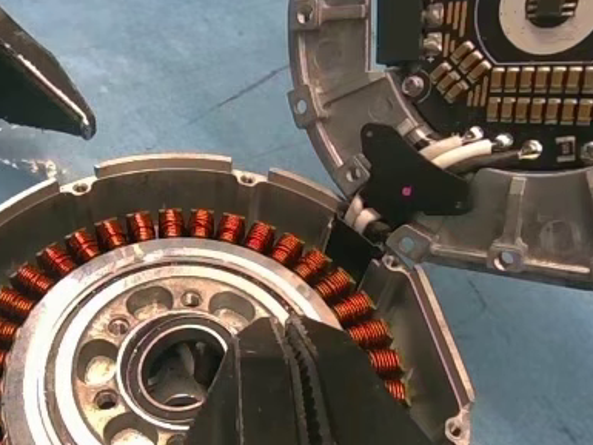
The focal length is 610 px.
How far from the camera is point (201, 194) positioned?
0.433ft

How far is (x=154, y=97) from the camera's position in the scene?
7.72 inches

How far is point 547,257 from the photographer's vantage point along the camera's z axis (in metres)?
0.113

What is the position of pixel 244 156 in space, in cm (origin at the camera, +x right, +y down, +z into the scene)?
(-1.6, -2.0, 18.5)

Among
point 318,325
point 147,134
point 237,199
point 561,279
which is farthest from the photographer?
point 147,134

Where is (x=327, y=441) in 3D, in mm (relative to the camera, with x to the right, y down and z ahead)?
(3, 24, 65)

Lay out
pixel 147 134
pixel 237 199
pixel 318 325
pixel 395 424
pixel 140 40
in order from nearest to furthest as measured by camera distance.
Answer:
1. pixel 395 424
2. pixel 318 325
3. pixel 237 199
4. pixel 147 134
5. pixel 140 40

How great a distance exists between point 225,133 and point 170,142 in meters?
0.018

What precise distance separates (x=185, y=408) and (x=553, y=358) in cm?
9.9

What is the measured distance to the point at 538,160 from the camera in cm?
11.4

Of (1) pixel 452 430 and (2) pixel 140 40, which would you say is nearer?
(1) pixel 452 430

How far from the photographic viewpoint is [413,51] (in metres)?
0.120

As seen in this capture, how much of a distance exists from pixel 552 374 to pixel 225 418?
0.109 meters

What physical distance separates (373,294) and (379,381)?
2.00 inches

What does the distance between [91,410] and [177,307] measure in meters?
0.026

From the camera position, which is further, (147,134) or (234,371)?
(147,134)

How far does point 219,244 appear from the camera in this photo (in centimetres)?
12.5

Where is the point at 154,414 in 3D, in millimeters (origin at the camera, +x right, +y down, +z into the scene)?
(-24, 33, 100)

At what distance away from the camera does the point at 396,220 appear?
123mm

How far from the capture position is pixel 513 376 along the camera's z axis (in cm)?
15.2

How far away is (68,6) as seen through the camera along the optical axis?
0.222 m

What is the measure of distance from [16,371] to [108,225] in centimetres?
3.7

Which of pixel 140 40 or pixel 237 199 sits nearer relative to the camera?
pixel 237 199
